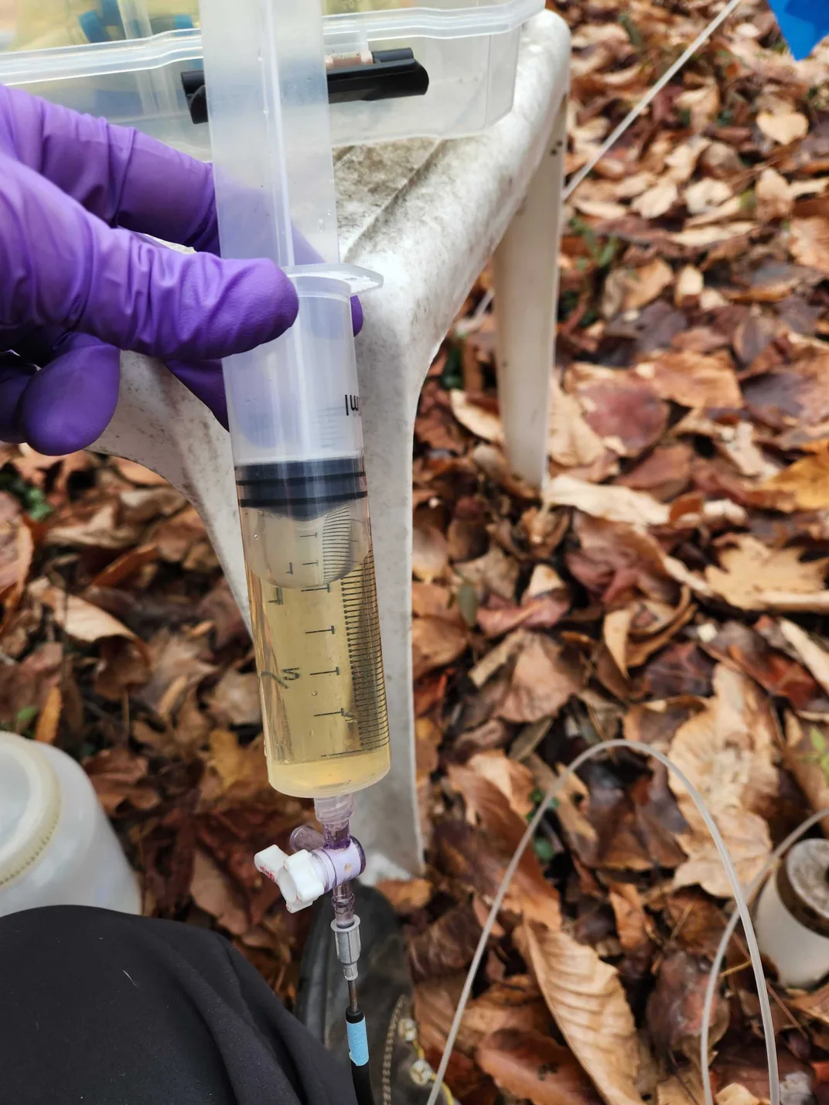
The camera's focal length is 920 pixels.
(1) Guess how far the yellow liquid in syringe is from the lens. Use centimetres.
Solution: Approximately 22.1 cm
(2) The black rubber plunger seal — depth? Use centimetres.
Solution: Approximately 21.6 cm
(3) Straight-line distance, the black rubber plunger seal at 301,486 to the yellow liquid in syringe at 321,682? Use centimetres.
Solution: Approximately 4.7 cm
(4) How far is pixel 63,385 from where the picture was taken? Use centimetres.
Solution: Approximately 21.6 cm
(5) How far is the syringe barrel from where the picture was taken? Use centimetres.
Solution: Approximately 21.2 cm
